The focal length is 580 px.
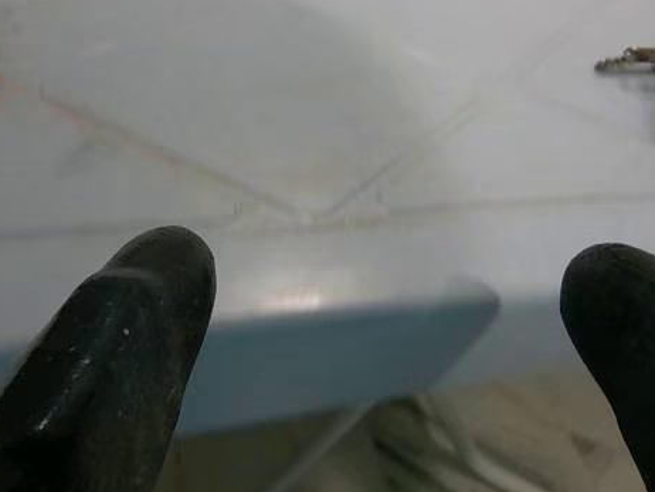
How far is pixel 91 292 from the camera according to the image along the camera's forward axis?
72 mm

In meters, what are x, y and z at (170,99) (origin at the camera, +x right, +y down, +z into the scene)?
(-0.047, -0.044, 0.174)

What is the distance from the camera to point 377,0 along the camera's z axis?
24.9cm

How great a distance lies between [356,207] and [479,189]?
0.038 metres

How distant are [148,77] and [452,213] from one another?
0.346 feet

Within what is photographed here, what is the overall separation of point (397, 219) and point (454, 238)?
1.5 centimetres

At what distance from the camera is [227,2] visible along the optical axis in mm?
230

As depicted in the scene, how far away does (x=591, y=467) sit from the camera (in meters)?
0.888

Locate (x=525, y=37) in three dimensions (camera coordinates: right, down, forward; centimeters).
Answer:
(8.5, -8.9, 23.8)

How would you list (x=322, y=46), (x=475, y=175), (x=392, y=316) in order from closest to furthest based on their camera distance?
(x=392, y=316), (x=475, y=175), (x=322, y=46)

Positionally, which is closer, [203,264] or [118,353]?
[118,353]

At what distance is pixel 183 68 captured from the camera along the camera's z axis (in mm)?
188

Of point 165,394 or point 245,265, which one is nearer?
point 165,394

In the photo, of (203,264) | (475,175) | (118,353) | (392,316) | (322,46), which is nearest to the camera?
(118,353)

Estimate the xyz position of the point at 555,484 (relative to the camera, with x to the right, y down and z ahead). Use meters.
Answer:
(0.343, 0.358, 0.868)

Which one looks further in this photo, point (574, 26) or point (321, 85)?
point (574, 26)

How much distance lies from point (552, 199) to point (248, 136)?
0.089 meters

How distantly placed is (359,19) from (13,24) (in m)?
0.128

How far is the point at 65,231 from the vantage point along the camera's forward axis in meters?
0.131

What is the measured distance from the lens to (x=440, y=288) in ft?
0.434

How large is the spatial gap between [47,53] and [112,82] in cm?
2.8

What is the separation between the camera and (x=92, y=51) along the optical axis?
18.9cm

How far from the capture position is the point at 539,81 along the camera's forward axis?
21.1 centimetres
